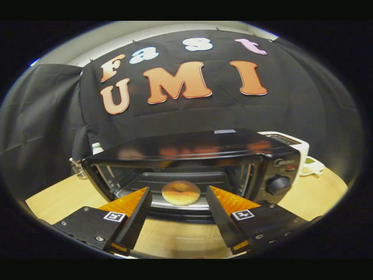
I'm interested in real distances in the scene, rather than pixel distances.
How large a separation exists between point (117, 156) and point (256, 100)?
0.704 metres

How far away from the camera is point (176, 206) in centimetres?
21.8

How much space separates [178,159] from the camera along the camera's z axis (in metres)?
0.168

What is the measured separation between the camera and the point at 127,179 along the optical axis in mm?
306

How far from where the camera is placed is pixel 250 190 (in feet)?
0.507

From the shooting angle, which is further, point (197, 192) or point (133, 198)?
point (197, 192)

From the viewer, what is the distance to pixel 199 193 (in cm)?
23.8

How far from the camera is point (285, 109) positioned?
1.848 ft

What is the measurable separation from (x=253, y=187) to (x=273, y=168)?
43 millimetres

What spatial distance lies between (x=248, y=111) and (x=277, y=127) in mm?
223

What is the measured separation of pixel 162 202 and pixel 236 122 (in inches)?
23.51

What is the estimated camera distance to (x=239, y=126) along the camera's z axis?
2.174 ft

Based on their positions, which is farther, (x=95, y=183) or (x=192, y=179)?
(x=192, y=179)

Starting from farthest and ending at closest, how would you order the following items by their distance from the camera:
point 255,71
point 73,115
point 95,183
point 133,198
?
point 73,115
point 255,71
point 95,183
point 133,198

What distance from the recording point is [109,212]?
66 mm

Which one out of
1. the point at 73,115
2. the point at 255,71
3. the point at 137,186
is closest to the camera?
the point at 137,186

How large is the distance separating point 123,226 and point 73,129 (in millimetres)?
1217

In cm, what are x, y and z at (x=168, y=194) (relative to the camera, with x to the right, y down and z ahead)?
(-3.6, 12.7, 23.7)

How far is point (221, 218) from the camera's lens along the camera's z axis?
8.4cm

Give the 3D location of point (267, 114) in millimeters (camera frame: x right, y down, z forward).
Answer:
(459, -167, 605)

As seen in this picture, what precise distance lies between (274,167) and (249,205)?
0.076 metres

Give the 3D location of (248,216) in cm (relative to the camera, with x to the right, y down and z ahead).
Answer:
(4.5, 6.2, 6.6)

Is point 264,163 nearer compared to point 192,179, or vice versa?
point 264,163
